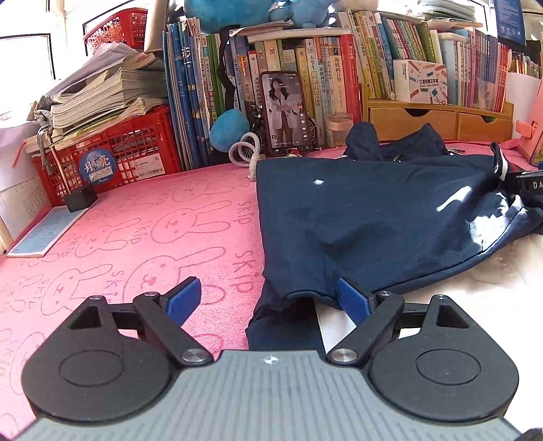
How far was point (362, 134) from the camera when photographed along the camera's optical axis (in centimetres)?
34.6

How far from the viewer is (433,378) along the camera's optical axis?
42mm

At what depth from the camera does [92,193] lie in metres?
0.417

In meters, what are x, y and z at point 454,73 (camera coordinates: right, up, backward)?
(0.441, 0.352, -0.411)

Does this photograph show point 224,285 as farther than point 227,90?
No

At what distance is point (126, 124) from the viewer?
391 millimetres

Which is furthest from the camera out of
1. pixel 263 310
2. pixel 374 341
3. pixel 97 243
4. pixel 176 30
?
pixel 176 30

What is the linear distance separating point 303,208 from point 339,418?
16.7 cm

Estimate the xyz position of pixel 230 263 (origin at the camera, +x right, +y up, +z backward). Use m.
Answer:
(-0.037, -0.040, -0.227)

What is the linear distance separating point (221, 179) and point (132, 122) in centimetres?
20.7

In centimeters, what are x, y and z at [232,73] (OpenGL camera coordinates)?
(-7.3, 27.6, -41.9)

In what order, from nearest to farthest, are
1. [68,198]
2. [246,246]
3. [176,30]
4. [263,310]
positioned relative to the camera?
[263,310] < [246,246] < [176,30] < [68,198]

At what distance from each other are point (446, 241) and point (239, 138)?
14.02 inches

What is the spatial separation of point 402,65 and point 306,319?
1.730ft

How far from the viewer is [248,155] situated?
0.436m

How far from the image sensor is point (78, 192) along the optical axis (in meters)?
0.386

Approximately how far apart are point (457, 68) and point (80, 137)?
80.4 centimetres

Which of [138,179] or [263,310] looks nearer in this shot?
[263,310]

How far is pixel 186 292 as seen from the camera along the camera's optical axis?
0.380 ft

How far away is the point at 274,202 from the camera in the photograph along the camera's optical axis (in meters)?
0.205

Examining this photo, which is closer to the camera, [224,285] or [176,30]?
[224,285]

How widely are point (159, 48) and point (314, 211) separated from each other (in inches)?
16.15

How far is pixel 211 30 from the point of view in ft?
1.227
